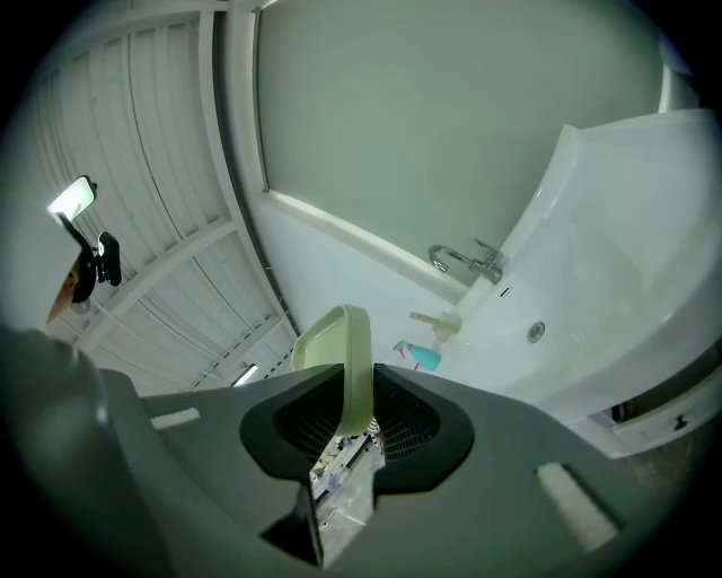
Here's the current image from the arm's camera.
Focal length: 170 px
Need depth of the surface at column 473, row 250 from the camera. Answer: 66.7 cm.
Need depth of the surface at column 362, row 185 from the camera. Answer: 81.0 cm.
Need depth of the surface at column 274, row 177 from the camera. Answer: 118.3 cm.
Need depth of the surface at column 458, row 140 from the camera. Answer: 45.3 cm.
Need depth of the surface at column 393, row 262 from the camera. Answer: 86.6 cm.
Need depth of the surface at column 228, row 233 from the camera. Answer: 133.4 cm.
